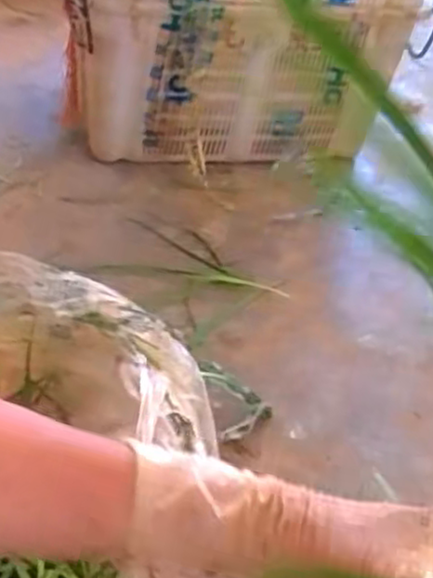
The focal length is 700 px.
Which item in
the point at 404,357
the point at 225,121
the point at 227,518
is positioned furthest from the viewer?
the point at 225,121

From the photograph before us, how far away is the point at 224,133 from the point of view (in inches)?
57.38

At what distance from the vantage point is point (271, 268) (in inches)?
50.02

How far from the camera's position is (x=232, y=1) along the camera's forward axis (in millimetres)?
1258

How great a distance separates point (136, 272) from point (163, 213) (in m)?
0.191

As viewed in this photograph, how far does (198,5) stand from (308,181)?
458 mm

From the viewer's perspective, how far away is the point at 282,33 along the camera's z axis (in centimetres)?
135.6

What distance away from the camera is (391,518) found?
1.114 feet

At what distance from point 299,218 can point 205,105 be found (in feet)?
0.961

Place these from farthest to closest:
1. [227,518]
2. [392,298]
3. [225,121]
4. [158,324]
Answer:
[225,121] > [392,298] > [158,324] > [227,518]

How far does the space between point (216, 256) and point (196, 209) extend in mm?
135

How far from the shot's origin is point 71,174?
4.580 ft

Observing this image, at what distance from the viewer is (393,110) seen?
15.6cm

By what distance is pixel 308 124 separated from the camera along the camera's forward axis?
150.9 centimetres

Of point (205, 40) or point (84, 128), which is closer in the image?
point (205, 40)

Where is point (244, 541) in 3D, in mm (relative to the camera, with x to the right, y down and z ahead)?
(12, 110, 326)

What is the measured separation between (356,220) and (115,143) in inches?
20.07

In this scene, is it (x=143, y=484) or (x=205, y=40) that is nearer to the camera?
(x=143, y=484)

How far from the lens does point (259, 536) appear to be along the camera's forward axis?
0.325 meters

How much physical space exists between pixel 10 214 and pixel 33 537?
3.397 feet

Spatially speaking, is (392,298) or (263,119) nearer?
(392,298)

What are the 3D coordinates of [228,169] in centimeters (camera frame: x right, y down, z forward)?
(2.5, -25.9, 151.2)

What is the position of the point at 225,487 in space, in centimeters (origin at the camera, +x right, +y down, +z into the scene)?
(0.3, 9.3, 34.5)
